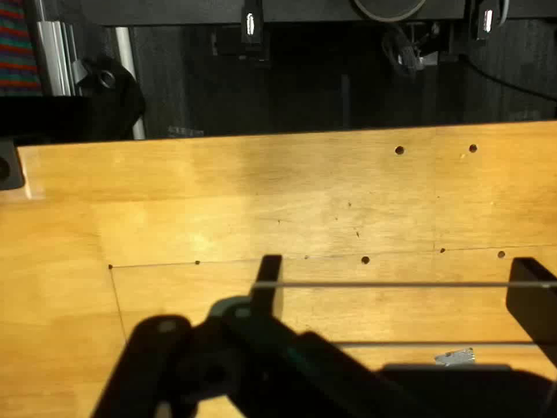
Which is more close to camera, the spot at [469, 305] or the spot at [532, 38]?
(A) the spot at [469, 305] (B) the spot at [532, 38]
A
Which object, the spot at [546, 241] or the spot at [55, 371], has more distance to the camera?
(A) the spot at [546, 241] (B) the spot at [55, 371]
B
What's the z-distance of the spot at [198, 228] from the camera?
(A) 503 millimetres (B) 2290 millimetres (C) 834 millimetres (D) 1382 millimetres
A
How much distance separates the camera from the spot at [398, 328]?
(A) 346 millimetres (B) 511 millimetres
B
I'd like the distance from the camera to the spot at [118, 339].
(A) 1139 millimetres (B) 544 millimetres
B
How much distance lies between the spot at [532, 38] and the spot at [55, 371], point to point?
(A) 2167 millimetres (B) 587 millimetres (C) 4165 millimetres (D) 1127 millimetres
D
Roughly how far is the spot at [398, 328] from the spot at [469, 305] in the actual scene?
(A) 63 millimetres (B) 89 millimetres
B
How far from the spot at [198, 228] is the spot at [118, 339]?
(A) 178 millimetres (B) 284 millimetres (C) 453 millimetres (D) 722 millimetres
A
